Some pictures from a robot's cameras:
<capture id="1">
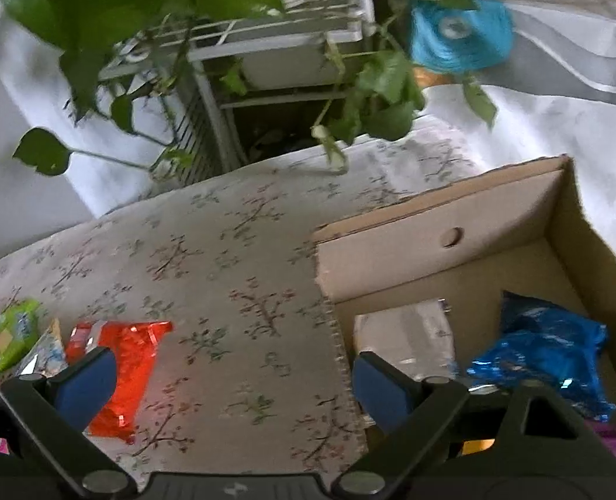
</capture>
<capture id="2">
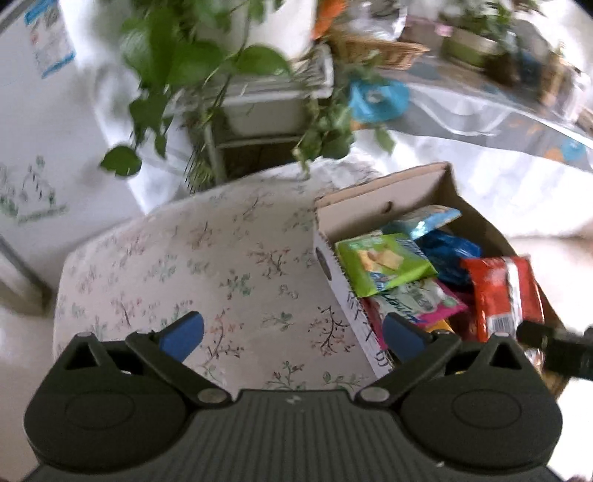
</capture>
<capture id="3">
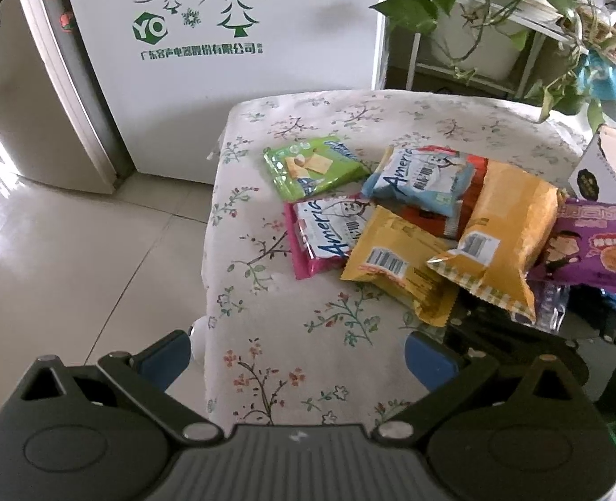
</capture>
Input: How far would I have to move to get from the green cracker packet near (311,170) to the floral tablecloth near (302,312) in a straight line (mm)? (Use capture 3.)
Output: 131 millimeters
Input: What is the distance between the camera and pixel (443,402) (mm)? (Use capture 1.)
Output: 84 millimeters
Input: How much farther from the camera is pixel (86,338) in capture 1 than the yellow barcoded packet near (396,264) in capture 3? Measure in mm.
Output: 86 millimeters
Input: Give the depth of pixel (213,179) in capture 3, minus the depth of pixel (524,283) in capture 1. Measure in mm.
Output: 355 millimeters
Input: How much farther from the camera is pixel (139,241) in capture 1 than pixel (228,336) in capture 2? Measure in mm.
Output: 135 millimeters
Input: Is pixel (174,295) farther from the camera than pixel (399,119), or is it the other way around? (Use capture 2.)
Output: pixel (399,119)
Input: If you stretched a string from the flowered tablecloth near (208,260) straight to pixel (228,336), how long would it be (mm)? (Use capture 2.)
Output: 110 millimeters
